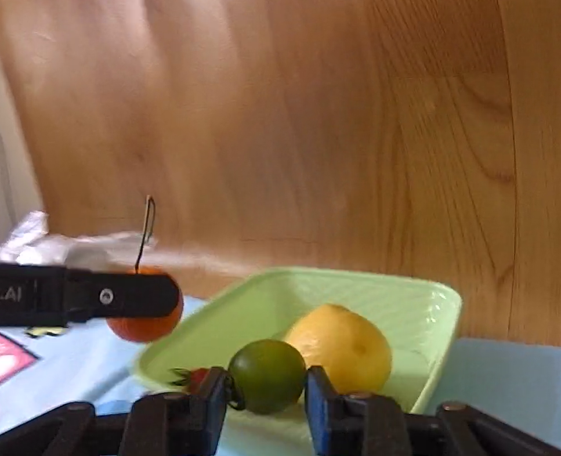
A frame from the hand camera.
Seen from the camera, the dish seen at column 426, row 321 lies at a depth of 12 inches.
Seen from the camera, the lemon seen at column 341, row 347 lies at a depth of 9 inches.
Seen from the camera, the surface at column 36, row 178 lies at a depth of 25 inches.
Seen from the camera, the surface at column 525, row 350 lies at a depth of 11 inches.
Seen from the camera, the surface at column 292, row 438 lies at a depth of 7 inches.
